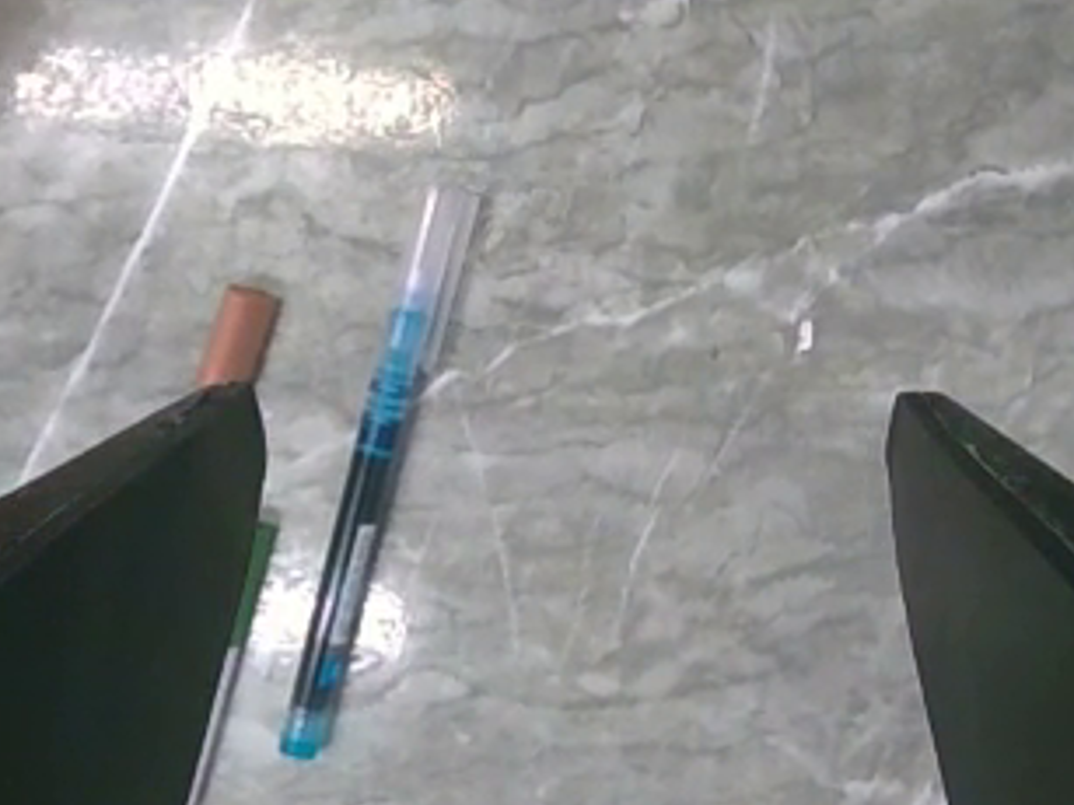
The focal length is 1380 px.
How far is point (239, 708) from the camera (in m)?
0.34
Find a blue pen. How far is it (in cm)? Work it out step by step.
Pixel: (442, 236)
Edges: (294, 753), (455, 192)
Size in pixels = √((455 − 294)² + (753 − 192)²) = 584 px
Real size ≈ 13.9 cm
Distance = focal length × real size / size in pixels = 1380 × 13.9 / 584 = 32.8 cm
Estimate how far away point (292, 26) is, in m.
0.33
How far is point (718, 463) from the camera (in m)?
0.32
